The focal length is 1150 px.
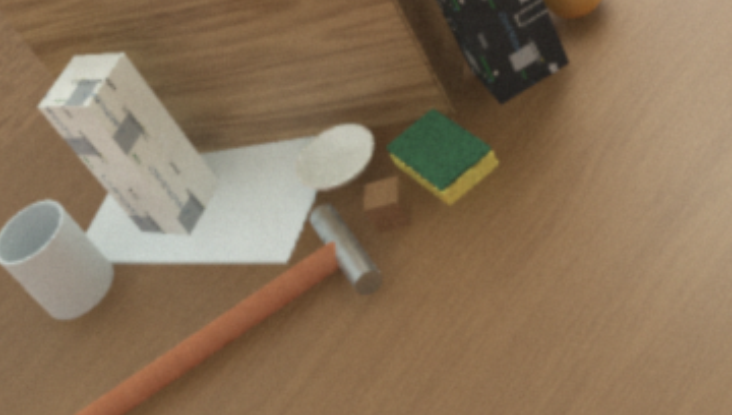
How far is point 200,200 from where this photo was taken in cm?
119.4

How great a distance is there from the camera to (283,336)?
3.409 ft

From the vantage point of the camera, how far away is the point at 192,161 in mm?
1180

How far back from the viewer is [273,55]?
1.125m

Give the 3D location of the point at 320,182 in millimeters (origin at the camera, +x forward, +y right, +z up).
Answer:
(1146, -46, 25)

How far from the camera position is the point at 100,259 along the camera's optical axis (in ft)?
3.867

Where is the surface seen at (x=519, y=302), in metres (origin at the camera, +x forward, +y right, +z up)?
(0.956, 0.125, -0.077)

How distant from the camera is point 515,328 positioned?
94.0cm

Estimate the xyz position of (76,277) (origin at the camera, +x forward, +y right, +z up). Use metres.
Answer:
(1.147, -0.293, -0.071)

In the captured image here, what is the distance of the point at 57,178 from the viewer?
4.481 ft

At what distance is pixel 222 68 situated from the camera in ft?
3.786

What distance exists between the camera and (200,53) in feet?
3.755
